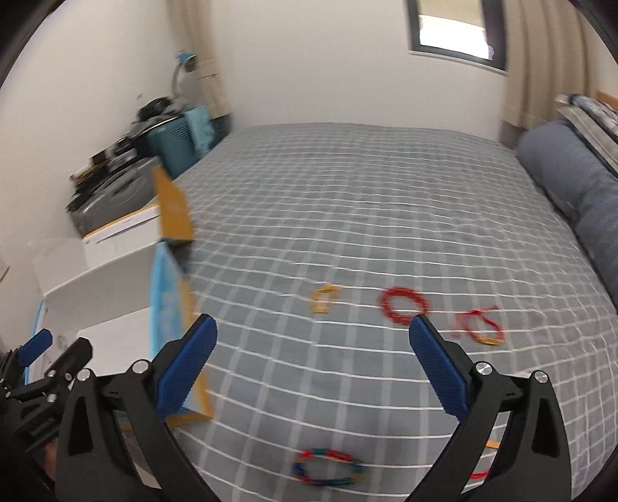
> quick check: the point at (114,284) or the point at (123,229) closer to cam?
point at (114,284)
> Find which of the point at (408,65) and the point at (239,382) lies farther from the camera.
point at (408,65)
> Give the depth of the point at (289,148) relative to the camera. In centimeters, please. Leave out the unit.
90.6
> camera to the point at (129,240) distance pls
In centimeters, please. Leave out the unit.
45.2
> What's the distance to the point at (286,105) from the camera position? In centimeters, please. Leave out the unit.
102.6
